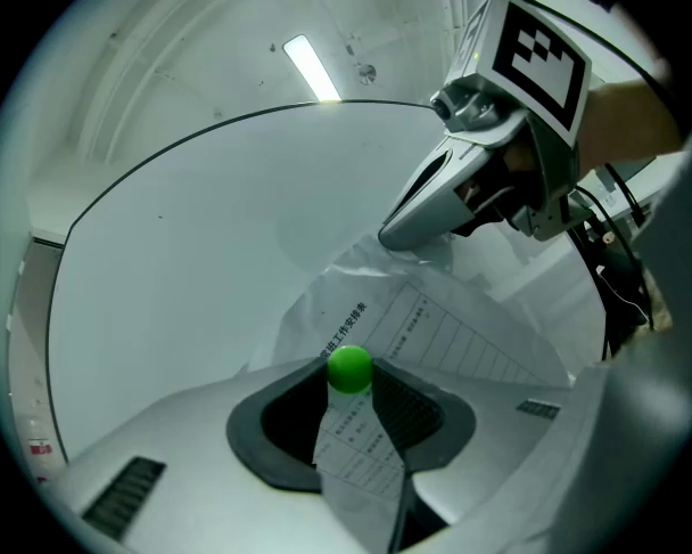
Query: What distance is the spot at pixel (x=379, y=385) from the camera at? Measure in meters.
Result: 0.093
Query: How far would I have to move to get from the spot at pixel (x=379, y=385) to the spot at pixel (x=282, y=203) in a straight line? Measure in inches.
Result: 7.1
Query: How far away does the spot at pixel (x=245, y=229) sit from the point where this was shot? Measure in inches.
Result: 5.8
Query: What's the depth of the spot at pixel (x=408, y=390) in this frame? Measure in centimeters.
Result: 6.3
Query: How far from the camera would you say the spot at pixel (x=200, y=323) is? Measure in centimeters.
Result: 11.2
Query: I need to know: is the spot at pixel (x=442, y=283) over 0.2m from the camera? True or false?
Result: False
